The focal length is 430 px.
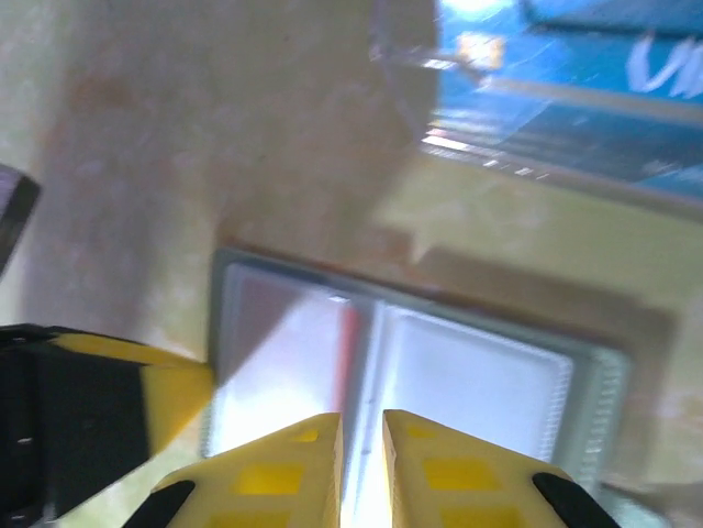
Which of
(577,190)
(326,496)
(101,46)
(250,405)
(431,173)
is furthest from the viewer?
(101,46)

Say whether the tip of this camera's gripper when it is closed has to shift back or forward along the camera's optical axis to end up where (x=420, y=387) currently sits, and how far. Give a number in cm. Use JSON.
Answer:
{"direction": "forward", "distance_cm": 5.0}

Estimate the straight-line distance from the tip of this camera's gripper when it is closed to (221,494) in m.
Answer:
0.04

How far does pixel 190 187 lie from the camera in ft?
0.67

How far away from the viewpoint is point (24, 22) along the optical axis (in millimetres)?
267

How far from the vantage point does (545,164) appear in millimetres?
125

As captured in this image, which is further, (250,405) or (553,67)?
(250,405)

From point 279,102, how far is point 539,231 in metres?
0.11

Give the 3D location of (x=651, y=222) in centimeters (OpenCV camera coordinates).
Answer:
(8.0, -1.1, 11.3)

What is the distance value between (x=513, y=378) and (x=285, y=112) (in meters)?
0.13

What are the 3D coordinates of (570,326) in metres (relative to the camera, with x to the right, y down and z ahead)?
(0.064, 0.018, 0.126)

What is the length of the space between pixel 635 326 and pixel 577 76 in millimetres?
69

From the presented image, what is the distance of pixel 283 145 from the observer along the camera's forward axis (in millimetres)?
173

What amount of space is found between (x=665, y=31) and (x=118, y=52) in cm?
24.2

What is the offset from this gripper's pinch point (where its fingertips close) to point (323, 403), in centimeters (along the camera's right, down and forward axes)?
(-1.4, 1.6, 6.9)

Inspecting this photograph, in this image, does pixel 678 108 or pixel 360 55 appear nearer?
pixel 678 108

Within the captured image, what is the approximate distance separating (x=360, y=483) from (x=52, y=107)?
279 millimetres

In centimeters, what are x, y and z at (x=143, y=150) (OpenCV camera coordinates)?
(-10.9, -5.9, 21.9)

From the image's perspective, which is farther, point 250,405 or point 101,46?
point 101,46

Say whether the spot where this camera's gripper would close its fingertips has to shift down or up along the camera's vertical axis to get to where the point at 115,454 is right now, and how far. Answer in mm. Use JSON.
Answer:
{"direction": "down", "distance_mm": 32}

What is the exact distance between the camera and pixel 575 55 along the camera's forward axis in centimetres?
9.2

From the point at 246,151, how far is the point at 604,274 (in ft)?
0.47

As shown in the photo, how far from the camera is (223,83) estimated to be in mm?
187

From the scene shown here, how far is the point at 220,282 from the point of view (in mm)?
198

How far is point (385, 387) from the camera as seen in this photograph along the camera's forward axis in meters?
0.15

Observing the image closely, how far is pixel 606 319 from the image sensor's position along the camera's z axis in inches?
4.75

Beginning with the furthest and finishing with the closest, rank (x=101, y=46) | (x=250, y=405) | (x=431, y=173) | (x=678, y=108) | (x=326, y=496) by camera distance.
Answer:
(x=101, y=46), (x=250, y=405), (x=431, y=173), (x=678, y=108), (x=326, y=496)
